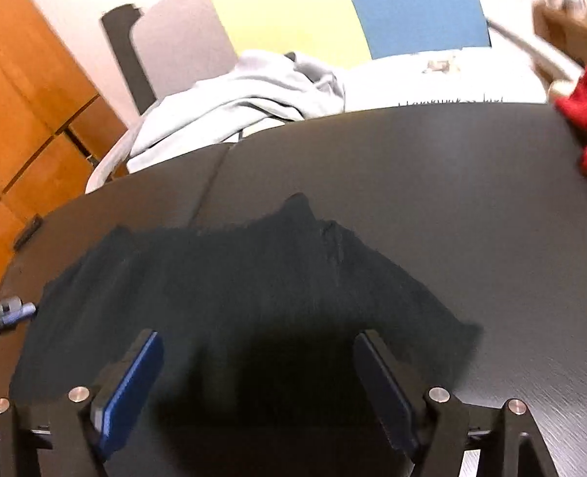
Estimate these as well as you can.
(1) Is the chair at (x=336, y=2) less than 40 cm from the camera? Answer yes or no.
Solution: no
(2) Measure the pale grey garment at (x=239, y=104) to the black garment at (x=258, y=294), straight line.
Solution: 58.4 cm
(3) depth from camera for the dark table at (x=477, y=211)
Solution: 20.7 cm
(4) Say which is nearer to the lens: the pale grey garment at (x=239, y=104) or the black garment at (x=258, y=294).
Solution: the black garment
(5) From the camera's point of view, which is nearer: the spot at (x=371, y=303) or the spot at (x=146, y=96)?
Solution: the spot at (x=371, y=303)
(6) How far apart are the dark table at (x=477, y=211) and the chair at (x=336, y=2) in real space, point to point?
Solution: 73.4 cm
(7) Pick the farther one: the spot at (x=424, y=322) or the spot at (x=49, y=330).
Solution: the spot at (x=49, y=330)
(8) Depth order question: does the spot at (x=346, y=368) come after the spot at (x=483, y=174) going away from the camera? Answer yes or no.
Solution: no
